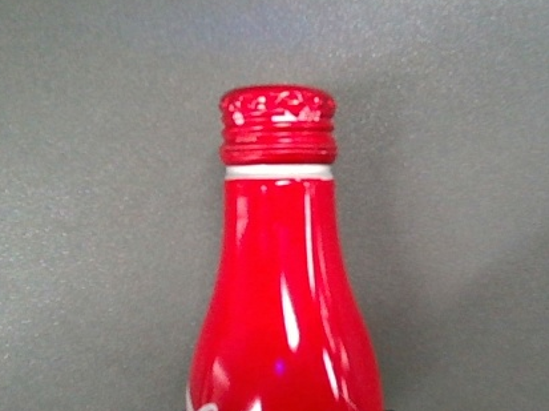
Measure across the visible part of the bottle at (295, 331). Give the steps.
True size ≈ 4.1 cm
Edges: (201, 331), (366, 331)
Size in the image = 366 - 201 = 165 px
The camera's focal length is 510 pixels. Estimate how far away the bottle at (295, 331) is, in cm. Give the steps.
Depth = focal length * true size / size in the image = 510 * 4.1 / 165 = 12.7 cm
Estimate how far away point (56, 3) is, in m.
0.144
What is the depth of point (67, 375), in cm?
15.8
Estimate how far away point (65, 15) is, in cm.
14.4
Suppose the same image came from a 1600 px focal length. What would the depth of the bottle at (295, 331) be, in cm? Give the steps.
Depth = focal length * true size / size in the image = 1600 * 4.1 / 165 = 39.8 cm
